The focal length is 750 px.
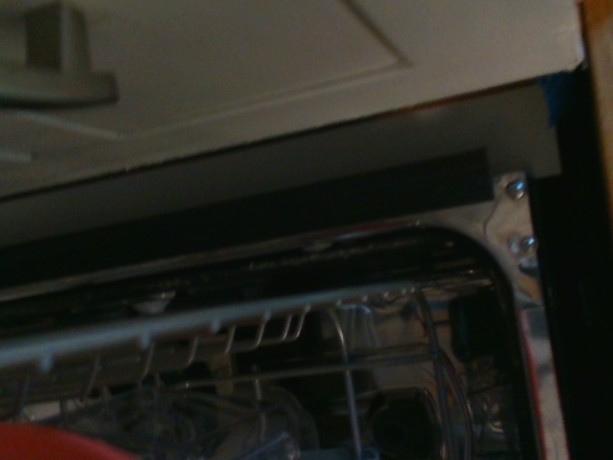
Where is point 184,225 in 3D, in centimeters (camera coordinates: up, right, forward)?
(0.2, -6.5, 40.2)

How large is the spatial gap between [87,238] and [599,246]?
26.7 centimetres

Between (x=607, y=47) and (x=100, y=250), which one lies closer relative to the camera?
(x=607, y=47)

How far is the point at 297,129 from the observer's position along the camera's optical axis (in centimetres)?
34.8

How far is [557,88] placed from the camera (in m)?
0.34

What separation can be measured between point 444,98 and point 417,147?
2.8 centimetres

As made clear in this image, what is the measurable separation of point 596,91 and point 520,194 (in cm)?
5.7

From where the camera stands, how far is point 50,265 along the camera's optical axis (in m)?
0.43

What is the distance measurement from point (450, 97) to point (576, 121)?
0.06 meters

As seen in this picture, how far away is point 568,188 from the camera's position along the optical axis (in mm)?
343

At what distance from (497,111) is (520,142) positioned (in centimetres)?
1.8

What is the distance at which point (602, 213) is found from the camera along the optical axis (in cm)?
32.6

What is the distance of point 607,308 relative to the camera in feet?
1.08

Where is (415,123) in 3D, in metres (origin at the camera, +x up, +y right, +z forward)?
(0.050, 0.051, 0.354)

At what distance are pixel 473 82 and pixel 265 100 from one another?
0.293ft

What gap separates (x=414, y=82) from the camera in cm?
30.6

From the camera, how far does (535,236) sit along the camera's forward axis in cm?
34.4

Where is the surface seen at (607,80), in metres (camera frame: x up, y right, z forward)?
(0.061, 0.122, 0.308)

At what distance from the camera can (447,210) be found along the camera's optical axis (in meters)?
0.35
